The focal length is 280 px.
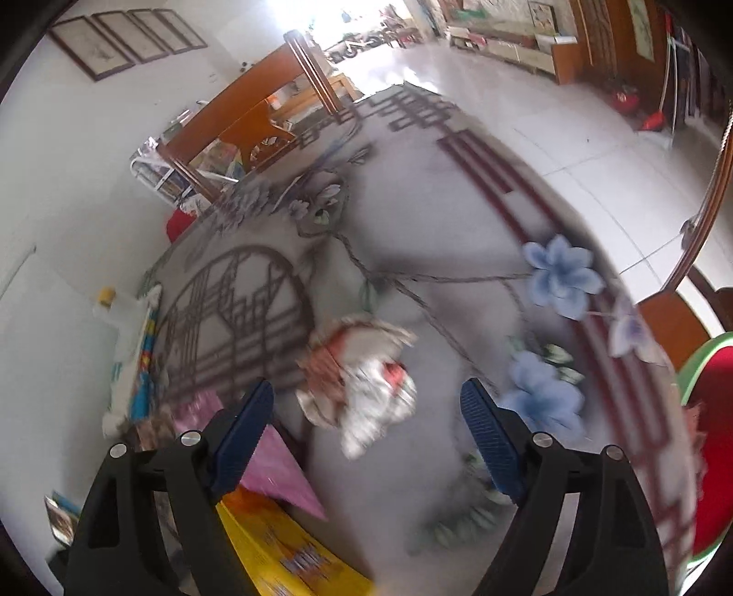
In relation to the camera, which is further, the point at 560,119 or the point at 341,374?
the point at 560,119

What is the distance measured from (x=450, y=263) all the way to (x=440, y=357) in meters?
0.073

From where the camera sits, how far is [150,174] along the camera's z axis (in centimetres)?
73.8

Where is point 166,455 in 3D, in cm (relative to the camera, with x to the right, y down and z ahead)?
(-5.8, 4.2, 5.8)

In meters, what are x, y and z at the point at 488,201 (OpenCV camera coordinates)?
(0.103, -0.092, 0.212)

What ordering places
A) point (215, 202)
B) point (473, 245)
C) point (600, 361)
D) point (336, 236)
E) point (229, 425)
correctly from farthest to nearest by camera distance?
point (215, 202) > point (336, 236) > point (473, 245) > point (600, 361) > point (229, 425)

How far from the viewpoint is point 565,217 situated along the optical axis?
172 millimetres

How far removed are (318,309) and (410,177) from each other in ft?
0.540

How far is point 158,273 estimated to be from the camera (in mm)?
578

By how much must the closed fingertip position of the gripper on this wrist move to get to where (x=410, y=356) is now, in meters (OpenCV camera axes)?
(0.029, -0.004, 0.060)

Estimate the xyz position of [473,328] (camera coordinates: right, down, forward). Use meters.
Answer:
(0.070, 0.012, 0.177)

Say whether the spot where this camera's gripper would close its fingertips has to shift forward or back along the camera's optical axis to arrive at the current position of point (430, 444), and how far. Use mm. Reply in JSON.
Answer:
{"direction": "forward", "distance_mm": 28}

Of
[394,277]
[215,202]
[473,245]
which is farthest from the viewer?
[215,202]

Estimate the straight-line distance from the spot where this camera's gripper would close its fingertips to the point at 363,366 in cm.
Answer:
1.1

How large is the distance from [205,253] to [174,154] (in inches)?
11.94

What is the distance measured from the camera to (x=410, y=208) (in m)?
0.249

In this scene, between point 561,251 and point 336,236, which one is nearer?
point 561,251

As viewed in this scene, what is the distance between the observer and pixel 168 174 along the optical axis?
2.538 feet

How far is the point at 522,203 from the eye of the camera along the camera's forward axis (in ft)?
0.641

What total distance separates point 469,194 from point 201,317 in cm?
36.6

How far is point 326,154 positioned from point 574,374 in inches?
16.37

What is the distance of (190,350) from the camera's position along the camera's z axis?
334 millimetres

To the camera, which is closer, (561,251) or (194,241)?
(561,251)

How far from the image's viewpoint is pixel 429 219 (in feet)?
0.763

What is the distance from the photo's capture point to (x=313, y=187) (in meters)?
0.350

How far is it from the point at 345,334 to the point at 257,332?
167 mm

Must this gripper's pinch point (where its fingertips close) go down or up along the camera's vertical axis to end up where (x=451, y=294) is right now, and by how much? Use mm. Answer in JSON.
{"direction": "up", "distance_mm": 47}
